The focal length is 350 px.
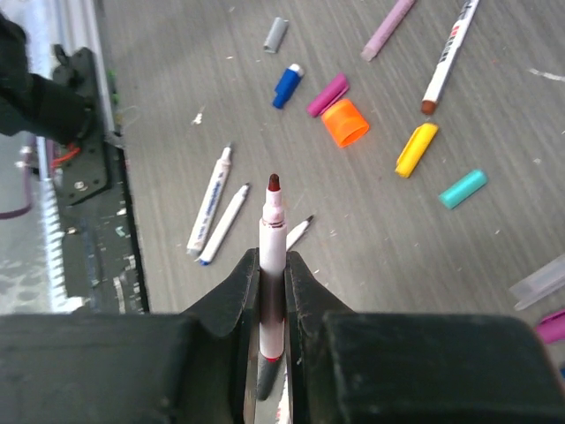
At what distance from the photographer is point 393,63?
282 millimetres

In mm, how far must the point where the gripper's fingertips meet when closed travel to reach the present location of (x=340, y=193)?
147

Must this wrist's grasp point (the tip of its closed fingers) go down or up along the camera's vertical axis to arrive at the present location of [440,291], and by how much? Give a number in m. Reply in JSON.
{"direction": "down", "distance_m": 0.035}

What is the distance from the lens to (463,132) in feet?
0.827

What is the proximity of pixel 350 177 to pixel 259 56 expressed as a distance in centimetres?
15.7

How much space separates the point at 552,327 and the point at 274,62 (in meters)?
0.297

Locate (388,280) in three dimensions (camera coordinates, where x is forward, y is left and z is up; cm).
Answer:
(25.7, -8.2, -4.8)

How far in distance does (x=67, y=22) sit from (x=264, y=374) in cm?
52.1

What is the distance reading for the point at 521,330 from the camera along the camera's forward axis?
33 millimetres

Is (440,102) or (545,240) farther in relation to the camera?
(440,102)

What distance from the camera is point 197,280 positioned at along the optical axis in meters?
0.323

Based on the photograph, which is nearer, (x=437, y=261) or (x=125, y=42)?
(x=437, y=261)

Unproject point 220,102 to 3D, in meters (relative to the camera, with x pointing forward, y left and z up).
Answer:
(0.347, 0.058, 0.114)

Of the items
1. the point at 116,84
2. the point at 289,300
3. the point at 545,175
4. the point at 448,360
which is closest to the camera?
the point at 448,360

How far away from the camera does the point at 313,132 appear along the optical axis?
0.300 m

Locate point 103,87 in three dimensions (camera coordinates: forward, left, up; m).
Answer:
(0.416, 0.211, 0.155)

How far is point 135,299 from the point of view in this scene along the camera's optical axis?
0.349 metres

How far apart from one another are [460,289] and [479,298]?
13 mm

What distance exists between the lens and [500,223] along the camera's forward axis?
0.768 ft

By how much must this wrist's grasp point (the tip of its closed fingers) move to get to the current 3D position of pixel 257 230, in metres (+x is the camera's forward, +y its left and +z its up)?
(0.158, 0.016, 0.005)

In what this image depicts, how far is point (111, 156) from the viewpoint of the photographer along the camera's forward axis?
0.391 metres

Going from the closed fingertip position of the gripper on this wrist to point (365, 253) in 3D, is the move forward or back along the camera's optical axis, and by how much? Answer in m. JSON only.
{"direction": "forward", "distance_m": 0.117}

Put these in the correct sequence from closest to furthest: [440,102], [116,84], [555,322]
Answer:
[555,322], [440,102], [116,84]

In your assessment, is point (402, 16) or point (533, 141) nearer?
point (533, 141)

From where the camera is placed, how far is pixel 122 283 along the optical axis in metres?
0.359

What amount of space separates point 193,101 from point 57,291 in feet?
0.868

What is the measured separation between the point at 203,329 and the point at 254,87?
12.68 inches
